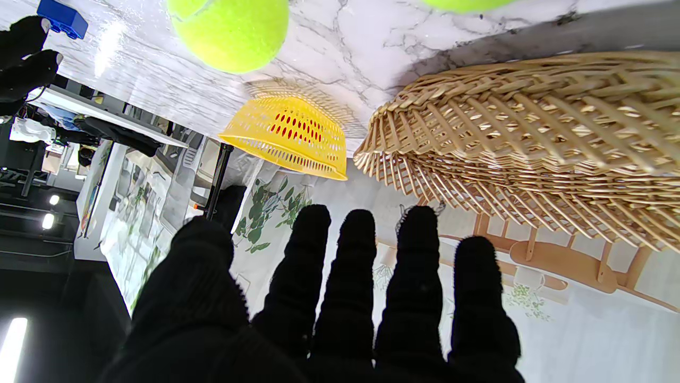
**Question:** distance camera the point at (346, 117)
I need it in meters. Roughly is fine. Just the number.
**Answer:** 0.38

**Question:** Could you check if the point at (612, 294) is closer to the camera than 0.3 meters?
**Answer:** no

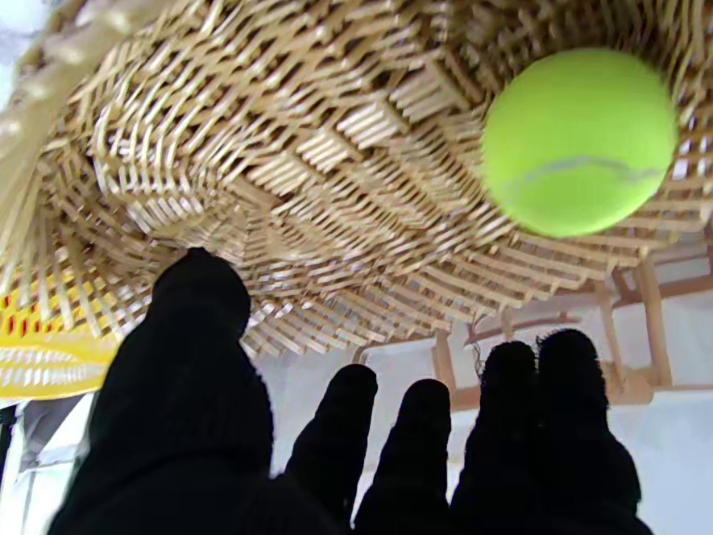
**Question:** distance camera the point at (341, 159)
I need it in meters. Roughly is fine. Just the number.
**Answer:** 0.21

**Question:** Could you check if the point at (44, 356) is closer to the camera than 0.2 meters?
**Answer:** no

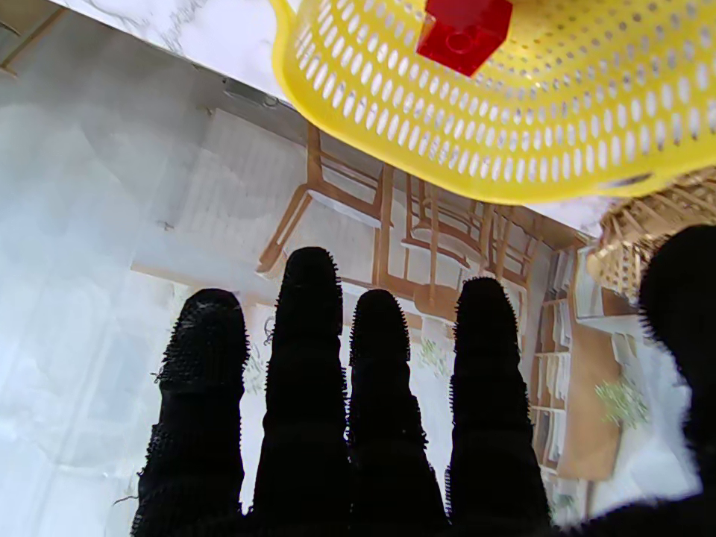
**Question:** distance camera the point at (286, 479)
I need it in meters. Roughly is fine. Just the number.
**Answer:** 0.09

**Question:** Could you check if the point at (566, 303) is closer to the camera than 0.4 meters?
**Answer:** no

